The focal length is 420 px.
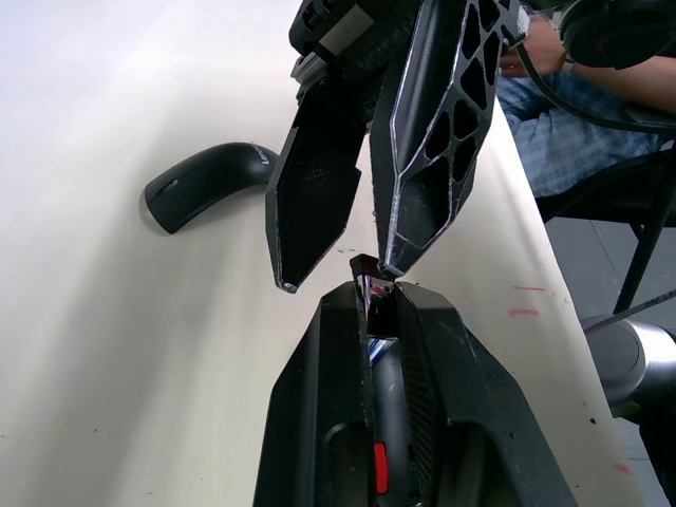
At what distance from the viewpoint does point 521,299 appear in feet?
0.892

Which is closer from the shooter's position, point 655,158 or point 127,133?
point 127,133

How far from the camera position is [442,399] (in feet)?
0.202

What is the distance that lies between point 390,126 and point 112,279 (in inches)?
9.68

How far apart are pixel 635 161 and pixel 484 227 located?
710 mm

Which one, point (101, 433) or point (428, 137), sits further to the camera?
point (101, 433)

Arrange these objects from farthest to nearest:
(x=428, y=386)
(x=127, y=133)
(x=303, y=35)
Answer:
(x=127, y=133) > (x=303, y=35) > (x=428, y=386)

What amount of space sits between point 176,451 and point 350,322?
0.173 metres

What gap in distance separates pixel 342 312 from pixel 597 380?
0.750 ft

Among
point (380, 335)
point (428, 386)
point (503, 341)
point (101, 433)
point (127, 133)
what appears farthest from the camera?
point (127, 133)

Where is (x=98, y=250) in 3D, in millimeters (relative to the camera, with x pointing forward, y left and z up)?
(281, 162, 1)

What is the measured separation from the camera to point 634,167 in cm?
81.5

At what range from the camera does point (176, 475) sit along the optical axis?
19.8 centimetres

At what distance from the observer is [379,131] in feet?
0.283

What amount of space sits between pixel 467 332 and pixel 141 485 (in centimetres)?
19.3

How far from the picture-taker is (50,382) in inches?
8.76

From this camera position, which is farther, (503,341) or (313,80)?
(503,341)

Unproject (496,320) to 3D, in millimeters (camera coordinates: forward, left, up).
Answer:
(261, -100, -43)

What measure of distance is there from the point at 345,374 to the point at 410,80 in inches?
2.31

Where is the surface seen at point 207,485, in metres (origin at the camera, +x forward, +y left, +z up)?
(0.196, 0.062, -0.110)

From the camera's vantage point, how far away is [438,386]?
6.3cm

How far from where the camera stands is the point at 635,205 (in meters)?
0.862

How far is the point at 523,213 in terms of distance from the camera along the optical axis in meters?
0.322
